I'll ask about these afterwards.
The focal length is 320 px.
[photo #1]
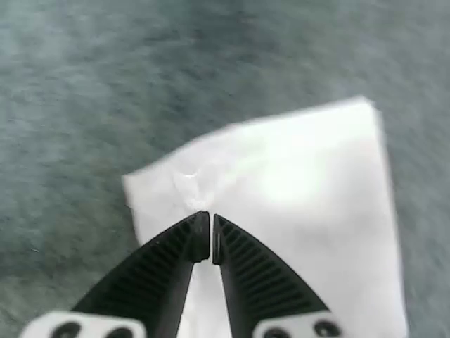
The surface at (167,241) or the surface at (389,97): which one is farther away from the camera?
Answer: The surface at (389,97)
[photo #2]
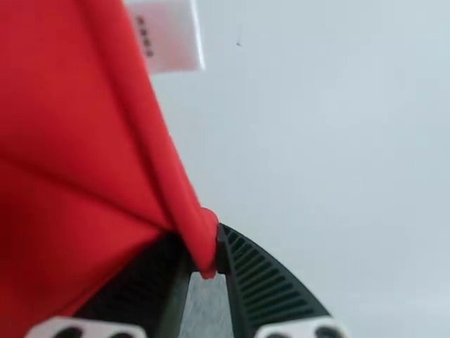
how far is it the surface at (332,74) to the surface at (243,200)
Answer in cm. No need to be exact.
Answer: About 18 cm
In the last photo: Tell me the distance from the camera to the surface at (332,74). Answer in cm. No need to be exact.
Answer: About 31 cm
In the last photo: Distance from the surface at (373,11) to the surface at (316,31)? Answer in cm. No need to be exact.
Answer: About 5 cm
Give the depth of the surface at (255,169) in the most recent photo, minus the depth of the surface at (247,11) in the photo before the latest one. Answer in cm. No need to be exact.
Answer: 19 cm
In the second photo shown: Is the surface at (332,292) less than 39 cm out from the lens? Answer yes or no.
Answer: No
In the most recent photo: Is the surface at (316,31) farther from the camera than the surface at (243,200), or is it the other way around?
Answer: The surface at (243,200)
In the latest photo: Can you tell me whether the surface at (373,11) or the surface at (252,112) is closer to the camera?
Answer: The surface at (373,11)
